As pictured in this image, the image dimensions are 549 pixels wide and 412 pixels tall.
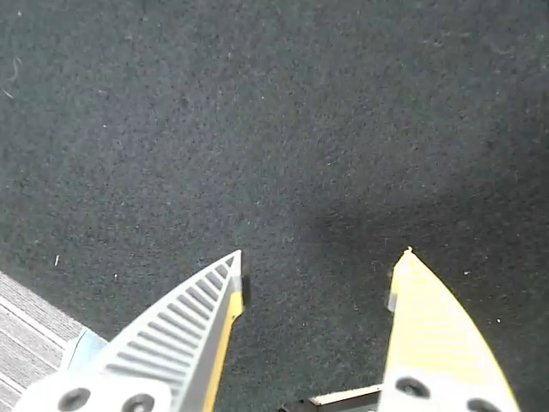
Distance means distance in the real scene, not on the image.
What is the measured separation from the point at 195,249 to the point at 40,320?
1.039 metres

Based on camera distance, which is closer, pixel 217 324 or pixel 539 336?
pixel 217 324

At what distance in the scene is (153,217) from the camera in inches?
7.53

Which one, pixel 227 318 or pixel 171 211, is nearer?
pixel 227 318

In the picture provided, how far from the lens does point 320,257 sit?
0.181m

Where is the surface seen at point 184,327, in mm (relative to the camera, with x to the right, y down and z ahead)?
(-22, 29, 95)

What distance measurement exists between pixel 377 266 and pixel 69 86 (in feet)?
0.546

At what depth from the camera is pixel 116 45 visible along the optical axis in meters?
0.176

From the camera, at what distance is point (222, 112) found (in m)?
0.174

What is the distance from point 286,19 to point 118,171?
105 millimetres

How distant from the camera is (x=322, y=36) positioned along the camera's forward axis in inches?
6.24

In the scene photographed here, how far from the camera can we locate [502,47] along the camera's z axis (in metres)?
0.147

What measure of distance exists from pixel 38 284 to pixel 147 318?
15.3 centimetres

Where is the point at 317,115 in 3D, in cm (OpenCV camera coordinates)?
(1.9, -4.0, 16.6)

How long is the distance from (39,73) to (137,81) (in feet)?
0.166

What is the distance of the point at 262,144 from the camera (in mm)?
173

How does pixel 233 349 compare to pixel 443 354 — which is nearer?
pixel 443 354

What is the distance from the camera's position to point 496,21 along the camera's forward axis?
0.479ft

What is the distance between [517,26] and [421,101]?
1.67 inches

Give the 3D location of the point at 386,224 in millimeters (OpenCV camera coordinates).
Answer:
(50, 7, 171)

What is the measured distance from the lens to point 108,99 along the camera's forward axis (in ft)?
0.596
